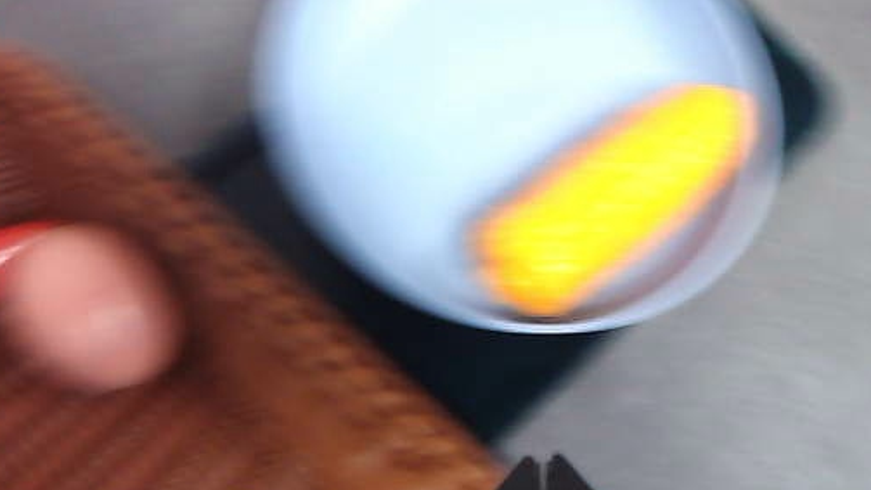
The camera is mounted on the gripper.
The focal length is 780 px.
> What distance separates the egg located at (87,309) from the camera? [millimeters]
252 millimeters
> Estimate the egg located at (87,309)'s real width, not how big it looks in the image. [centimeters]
5.8 centimeters
